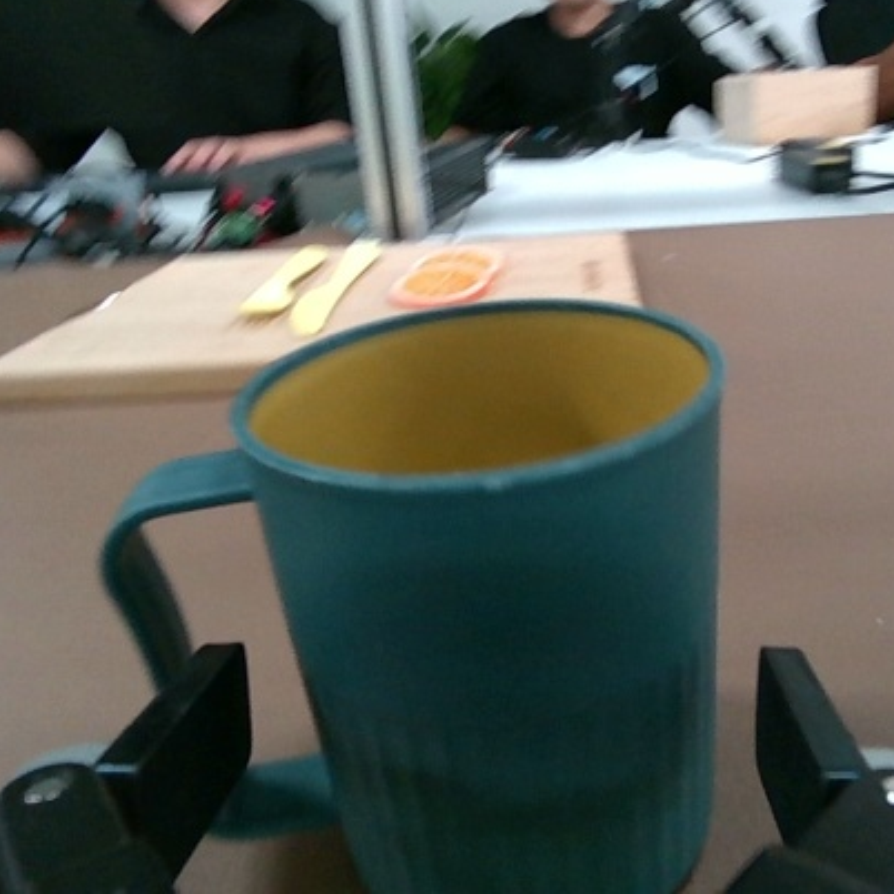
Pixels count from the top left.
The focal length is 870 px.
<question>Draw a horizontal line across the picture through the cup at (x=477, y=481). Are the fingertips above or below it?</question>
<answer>In the picture, the fingertips are below the cup at (x=477, y=481).</answer>
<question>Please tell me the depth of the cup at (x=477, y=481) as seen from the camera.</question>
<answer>It's roughly 11.4 centimeters from the lens.</answer>
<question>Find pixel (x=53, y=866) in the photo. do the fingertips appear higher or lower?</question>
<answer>The fingertips are higher in the photo.</answer>
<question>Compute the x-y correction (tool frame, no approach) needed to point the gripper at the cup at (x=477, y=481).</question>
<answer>Move 0.0 centimeters to the left and 5.2 centimeters up.</answer>
